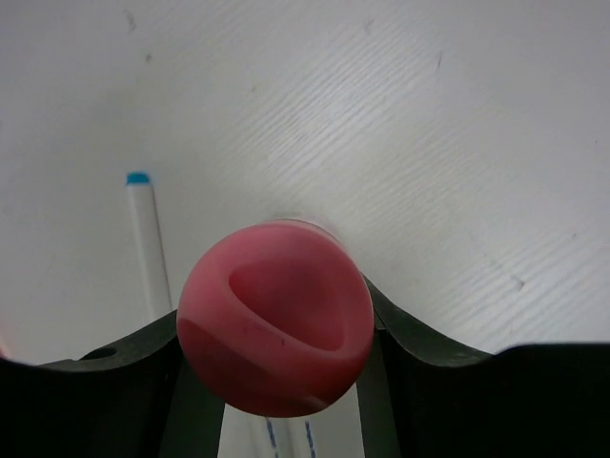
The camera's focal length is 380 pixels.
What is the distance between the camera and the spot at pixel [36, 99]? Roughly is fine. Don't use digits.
twenty-one centimetres
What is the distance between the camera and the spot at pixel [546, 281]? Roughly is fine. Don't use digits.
twenty centimetres
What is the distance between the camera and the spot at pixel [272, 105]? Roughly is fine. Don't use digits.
twenty centimetres
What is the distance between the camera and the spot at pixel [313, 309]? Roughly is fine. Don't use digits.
nine centimetres
